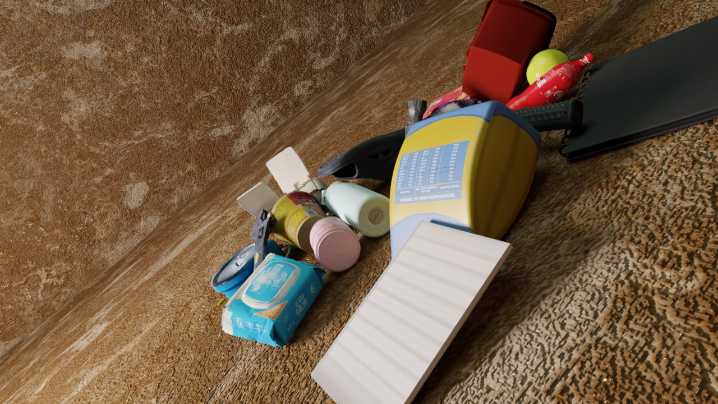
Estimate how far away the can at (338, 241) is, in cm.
77.2
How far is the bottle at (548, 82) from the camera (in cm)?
75.2
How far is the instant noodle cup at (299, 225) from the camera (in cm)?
90.0
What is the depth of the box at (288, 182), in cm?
99.4
